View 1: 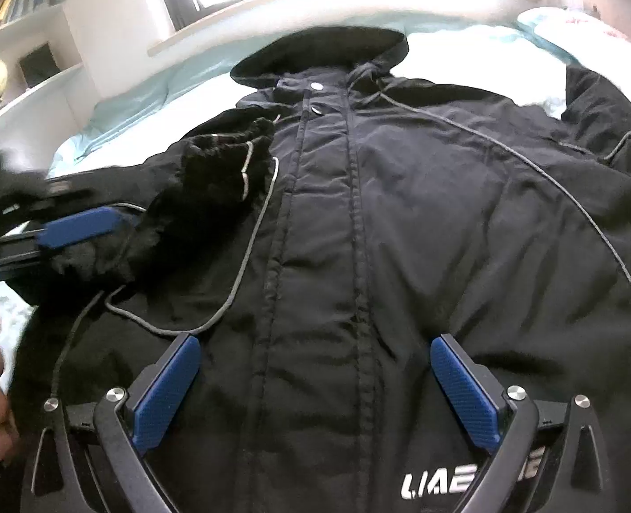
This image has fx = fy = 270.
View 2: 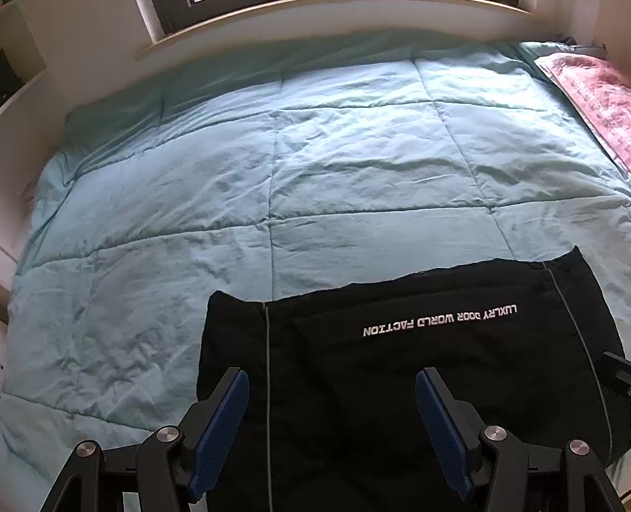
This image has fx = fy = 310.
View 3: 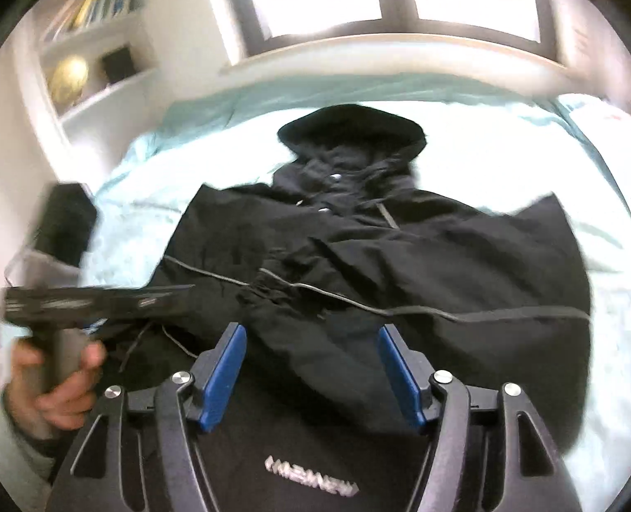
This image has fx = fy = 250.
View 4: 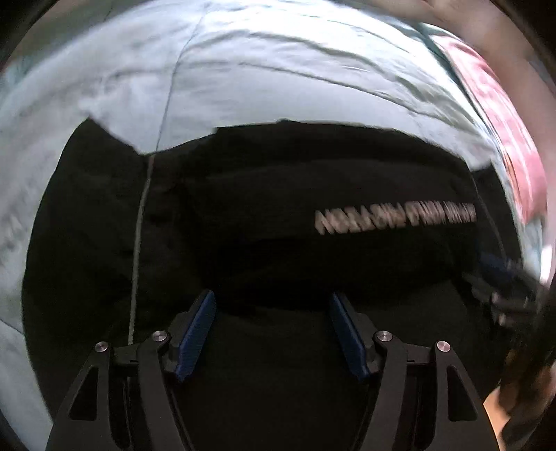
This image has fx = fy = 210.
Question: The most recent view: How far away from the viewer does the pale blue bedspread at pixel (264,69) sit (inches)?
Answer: The depth is 8.6in.

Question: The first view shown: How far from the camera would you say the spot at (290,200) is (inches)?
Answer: The depth is 6.1in.

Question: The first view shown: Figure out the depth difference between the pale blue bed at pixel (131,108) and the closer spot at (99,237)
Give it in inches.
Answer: Estimated 19.8in.

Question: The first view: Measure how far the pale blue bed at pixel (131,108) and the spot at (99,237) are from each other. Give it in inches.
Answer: 32.3in

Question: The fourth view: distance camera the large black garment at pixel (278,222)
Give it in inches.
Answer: That's 4.2in.

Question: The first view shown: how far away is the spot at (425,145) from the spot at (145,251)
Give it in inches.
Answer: It comes to 7.7in.

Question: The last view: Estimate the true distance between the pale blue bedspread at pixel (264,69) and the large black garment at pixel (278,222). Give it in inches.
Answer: I'd say 9.4in.

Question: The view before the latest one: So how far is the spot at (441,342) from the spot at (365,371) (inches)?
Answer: 2.4in

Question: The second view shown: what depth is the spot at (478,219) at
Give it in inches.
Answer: That's 17.7in.

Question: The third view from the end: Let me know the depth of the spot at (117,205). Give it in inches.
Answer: Looks like 21.9in.

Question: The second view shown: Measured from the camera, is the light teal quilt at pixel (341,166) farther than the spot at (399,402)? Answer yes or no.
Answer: Yes.

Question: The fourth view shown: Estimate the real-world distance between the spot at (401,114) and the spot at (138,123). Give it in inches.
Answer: approx 14.4in

